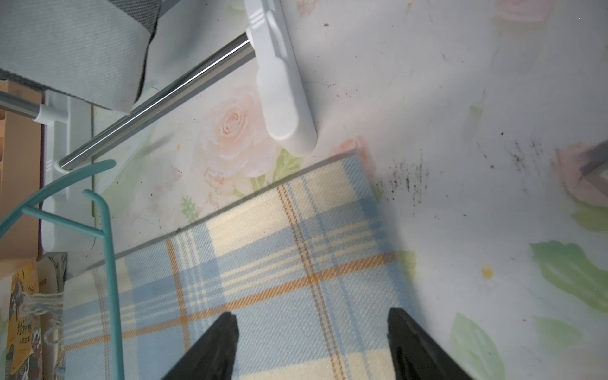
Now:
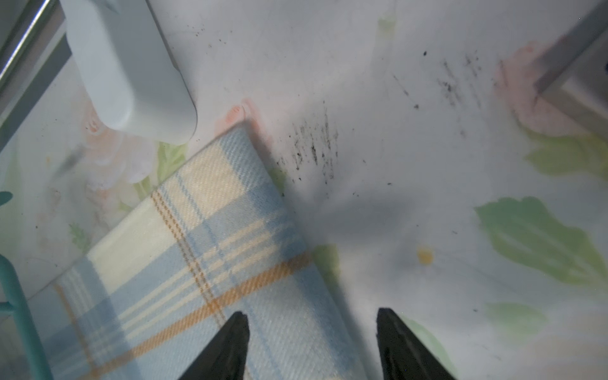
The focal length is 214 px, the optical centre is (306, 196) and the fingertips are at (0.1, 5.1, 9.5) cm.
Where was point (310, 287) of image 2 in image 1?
[397, 277]
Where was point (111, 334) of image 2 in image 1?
[210, 289]
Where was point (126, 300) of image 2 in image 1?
[232, 263]
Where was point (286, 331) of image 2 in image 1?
[372, 306]
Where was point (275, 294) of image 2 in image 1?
[369, 277]
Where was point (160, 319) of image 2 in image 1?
[261, 282]
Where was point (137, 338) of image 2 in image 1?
[234, 295]
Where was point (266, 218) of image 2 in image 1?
[370, 220]
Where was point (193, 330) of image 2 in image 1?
[290, 295]
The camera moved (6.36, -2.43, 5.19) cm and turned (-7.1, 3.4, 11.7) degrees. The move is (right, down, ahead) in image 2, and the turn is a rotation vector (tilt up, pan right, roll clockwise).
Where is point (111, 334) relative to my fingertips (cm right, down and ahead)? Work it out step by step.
Same point in image 1: (210, 289)
Lens distortion: small
Without the rotation = (210, 289) rotated by (7.1, -3.4, -11.7) degrees = (218, 279)
Parallax in x = 218 − 111 = 107 px
Pixels from centre = 218 − 306 = -88 px
Depth = (focal length × move right − pixels from centre × move ahead) / parallax = (214 × 6.36 − (-88) × 5.19) / 107 = (1361.04 − (-456.72)) / 107 = 1817.76 / 107 = 17.0 cm
Right of the camera ≈ -15.6 cm
Down from the camera ≈ 10.2 cm
From the fingertips = (right, down, depth) − fingertips = (-15.6, 10.2, 17.0) − (0.1, 5.1, 9.5) = (-15.7, 5.1, 7.5) cm
Between the fingers? no
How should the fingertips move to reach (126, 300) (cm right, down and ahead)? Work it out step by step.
Same point in image 1: (232, 263)
Lens distortion: small
Without the rotation = (232, 263) rotated by (7.1, -3.4, -11.7) degrees = (233, 251)
Parallax in x = 233 − 126 = 107 px
Pixels from centre = 233 − 306 = -73 px
Depth = (focal length × move right − pixels from centre × move ahead) / parallax = (214 × 6.36 − (-73) × 5.19) / 107 = (1361.04 − (-378.87)) / 107 = 1739.91 / 107 = 16.3 cm
Right of the camera ≈ -13.8 cm
Down from the camera ≈ 7.3 cm
From the fingertips = (right, down, depth) − fingertips = (-13.8, 7.3, 16.3) − (0.1, 5.1, 9.5) = (-13.9, 2.2, 6.8) cm
Between the fingers? no
